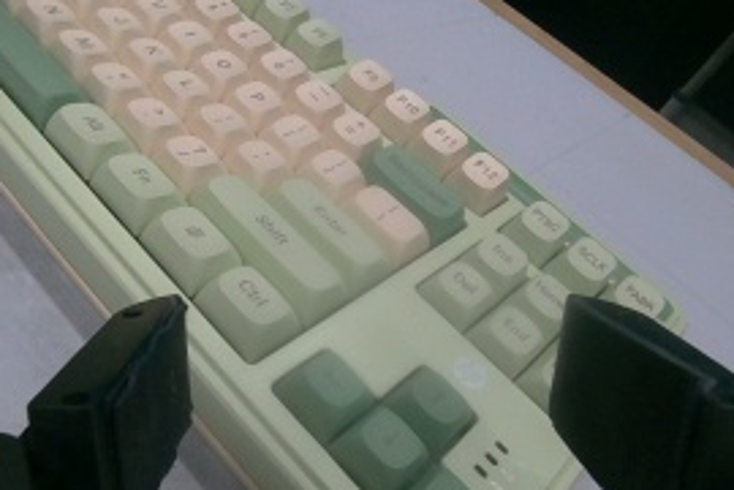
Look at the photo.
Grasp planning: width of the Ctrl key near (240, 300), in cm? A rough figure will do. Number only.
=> 2
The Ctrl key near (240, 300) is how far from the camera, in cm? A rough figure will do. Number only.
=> 14
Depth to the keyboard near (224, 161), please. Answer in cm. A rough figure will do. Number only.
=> 18
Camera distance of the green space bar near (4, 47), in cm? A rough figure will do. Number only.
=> 17
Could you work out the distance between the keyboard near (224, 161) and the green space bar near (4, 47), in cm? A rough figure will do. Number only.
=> 7
